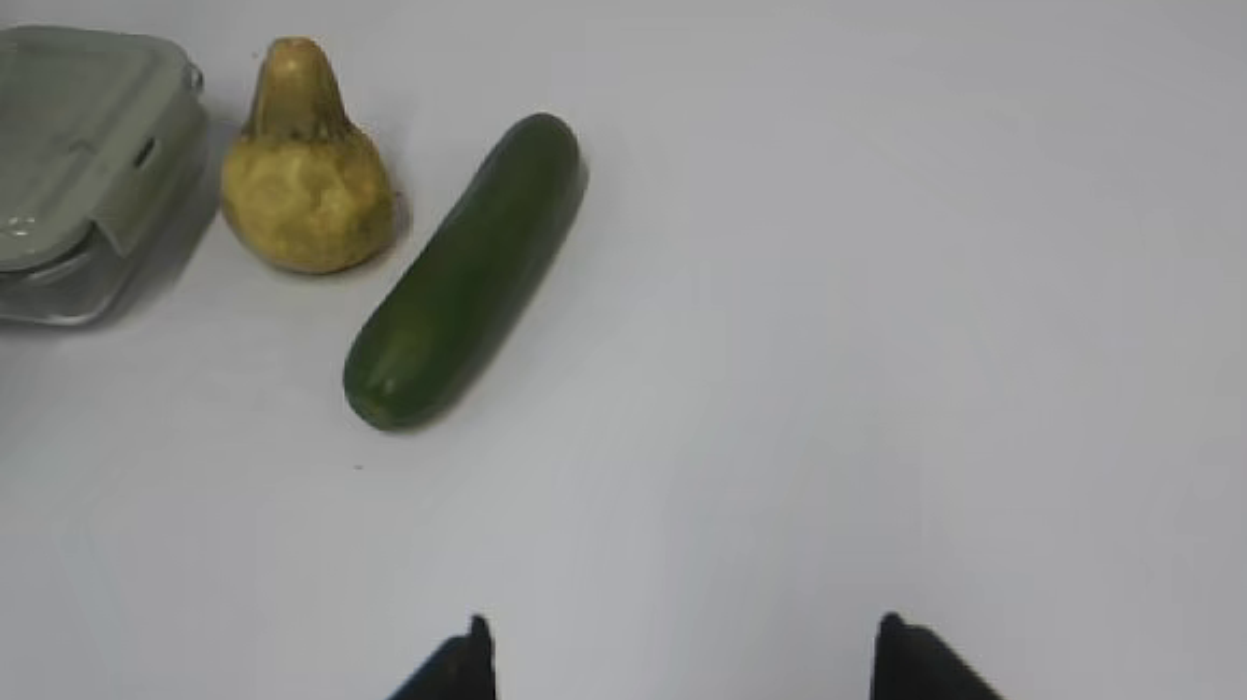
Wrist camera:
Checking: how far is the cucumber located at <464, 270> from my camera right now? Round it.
16 in.

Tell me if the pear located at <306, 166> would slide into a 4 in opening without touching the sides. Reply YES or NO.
YES.

